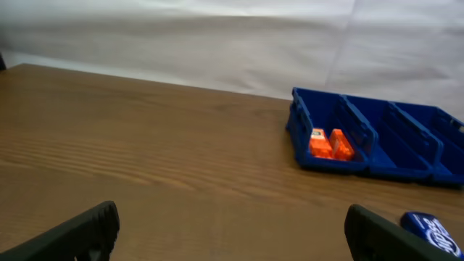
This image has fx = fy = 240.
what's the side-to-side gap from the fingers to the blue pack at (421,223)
22.5 centimetres to the right

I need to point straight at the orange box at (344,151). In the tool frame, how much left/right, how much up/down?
16.7 centimetres to the right, 11.8 centimetres down

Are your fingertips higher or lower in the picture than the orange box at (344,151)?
lower

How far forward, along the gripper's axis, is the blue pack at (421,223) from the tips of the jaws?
about 14.5 centimetres

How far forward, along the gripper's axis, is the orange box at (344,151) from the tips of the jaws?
about 25.4 centimetres

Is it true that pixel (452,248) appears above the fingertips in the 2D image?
no

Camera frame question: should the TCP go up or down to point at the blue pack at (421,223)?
down

